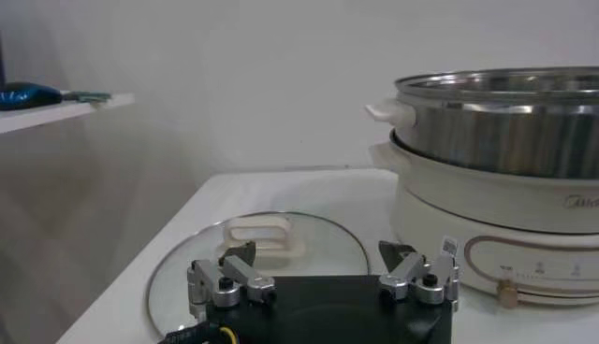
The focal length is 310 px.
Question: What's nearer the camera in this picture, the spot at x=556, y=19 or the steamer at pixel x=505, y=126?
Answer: steamer at pixel x=505, y=126

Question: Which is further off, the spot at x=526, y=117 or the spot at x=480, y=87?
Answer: spot at x=480, y=87

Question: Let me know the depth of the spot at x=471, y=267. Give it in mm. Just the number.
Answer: 325

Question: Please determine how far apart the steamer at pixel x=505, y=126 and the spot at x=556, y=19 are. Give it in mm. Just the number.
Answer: 536

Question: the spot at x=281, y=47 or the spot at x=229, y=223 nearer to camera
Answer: spot at x=229, y=223

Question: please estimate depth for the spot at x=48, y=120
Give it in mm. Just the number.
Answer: 437

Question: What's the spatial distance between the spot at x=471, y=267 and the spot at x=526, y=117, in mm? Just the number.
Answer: 164

